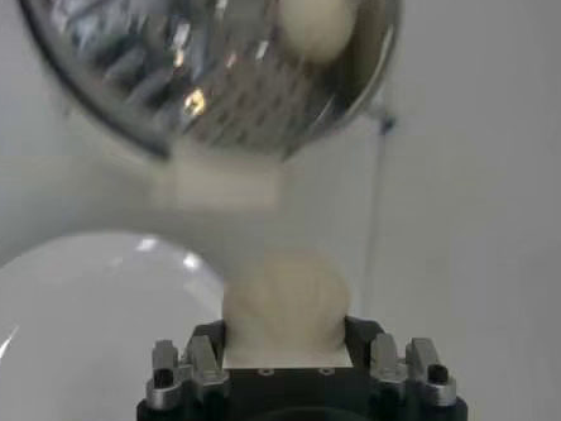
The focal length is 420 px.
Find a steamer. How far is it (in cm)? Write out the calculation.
Position in the image: (192, 84)
Edge pixels: (56, 76), (382, 76)
Apparent span = 382 - 56 = 326 px
Actual span ≈ 24.8 cm
Distance from the camera = focal length · actual span / apparent span = 420 · 24.8 / 326 = 32.0 cm
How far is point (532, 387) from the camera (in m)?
0.71
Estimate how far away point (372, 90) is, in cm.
33.3
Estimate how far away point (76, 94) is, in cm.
30.1
